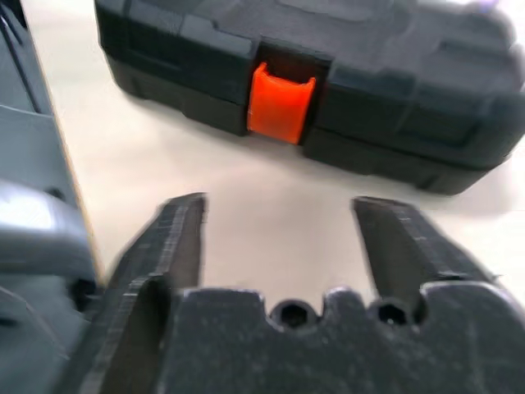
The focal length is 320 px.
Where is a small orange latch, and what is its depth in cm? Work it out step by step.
Location: (280, 100)
Endpoints: (268, 136), (284, 79)
Size in the image = sqrt((284 - 268)^2 + (136 - 79)^2) = 59 px
Real size ≈ 3.0 cm
Distance from the camera = focal length * real size / size in the image = 320 * 3.0 / 59 = 16.3 cm
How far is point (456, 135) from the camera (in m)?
0.15
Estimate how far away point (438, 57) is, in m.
0.16
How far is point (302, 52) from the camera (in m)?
0.15
